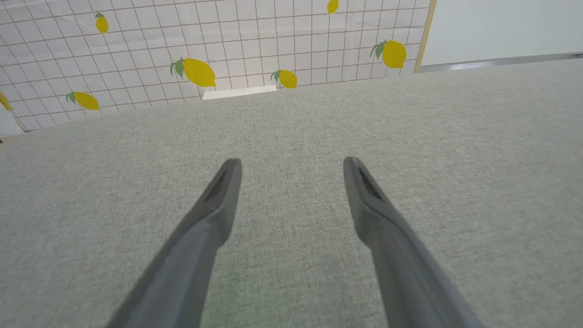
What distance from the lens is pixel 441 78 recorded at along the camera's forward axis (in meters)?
0.29

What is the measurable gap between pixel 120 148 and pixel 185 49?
0.56 meters

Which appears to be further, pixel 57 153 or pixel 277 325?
pixel 57 153

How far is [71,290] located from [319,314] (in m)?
0.12

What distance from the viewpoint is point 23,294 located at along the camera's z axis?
12.8 cm

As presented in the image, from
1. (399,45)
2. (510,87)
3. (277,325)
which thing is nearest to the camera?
(277,325)

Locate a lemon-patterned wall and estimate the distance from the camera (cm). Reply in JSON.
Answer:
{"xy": [199, 30], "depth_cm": 65.9}

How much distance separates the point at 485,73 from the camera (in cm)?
30.2

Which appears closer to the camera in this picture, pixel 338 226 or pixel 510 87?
pixel 338 226

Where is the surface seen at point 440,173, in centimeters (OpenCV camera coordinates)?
(9.5, 0.6, 17.1)

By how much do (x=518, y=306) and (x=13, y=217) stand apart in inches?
11.66

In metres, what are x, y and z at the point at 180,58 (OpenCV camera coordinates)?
(-0.307, -0.291, 0.699)

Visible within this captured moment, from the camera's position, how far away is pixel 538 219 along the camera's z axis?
0.14 metres

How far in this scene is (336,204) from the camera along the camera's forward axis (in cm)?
15.6

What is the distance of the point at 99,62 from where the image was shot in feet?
2.19

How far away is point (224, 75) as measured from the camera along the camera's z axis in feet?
2.47

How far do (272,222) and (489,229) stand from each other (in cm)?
11.4

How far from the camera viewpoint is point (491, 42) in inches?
40.58
